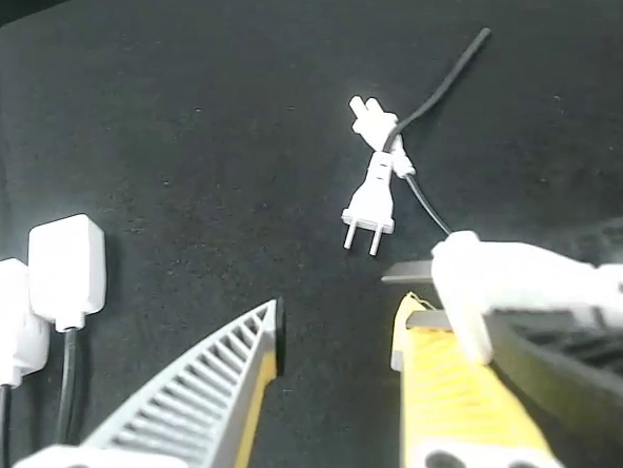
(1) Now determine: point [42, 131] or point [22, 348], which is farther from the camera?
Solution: Seen from the camera, of point [42, 131] and point [22, 348] the further one is point [42, 131].
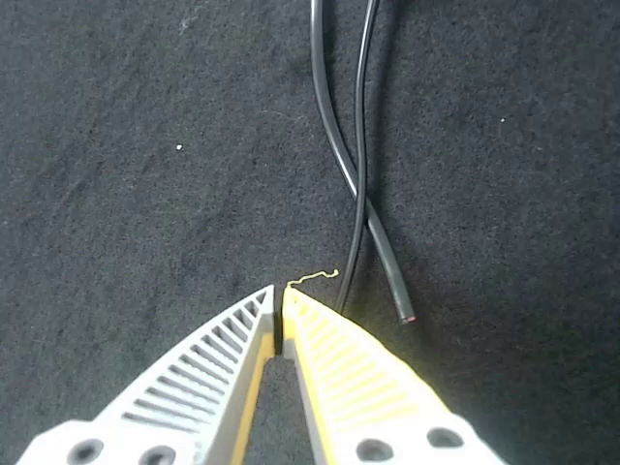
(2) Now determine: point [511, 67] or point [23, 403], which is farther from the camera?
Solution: Seen from the camera, of point [511, 67] and point [23, 403] the further one is point [23, 403].
